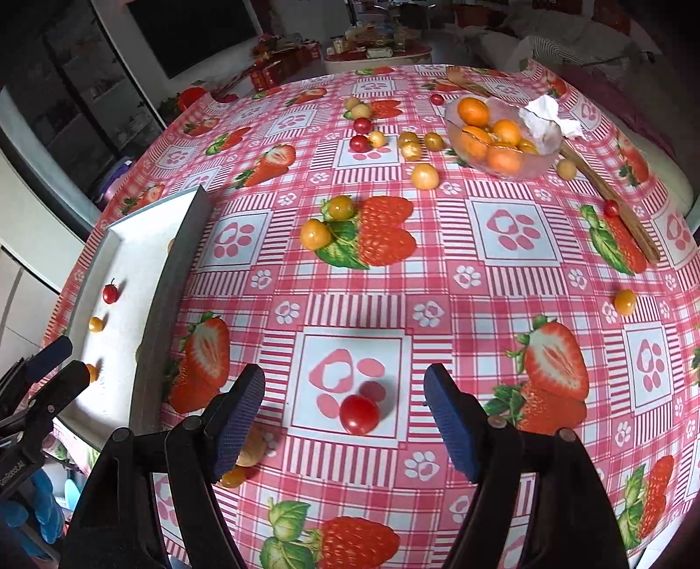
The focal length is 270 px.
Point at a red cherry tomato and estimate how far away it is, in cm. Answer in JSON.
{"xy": [358, 412], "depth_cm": 13.4}
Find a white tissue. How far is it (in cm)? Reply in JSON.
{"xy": [536, 107], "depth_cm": 21.3}
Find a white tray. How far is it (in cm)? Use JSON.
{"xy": [132, 255], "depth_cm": 28.0}
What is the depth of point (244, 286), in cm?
21.3
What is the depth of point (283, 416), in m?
0.16
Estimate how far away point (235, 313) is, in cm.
20.2
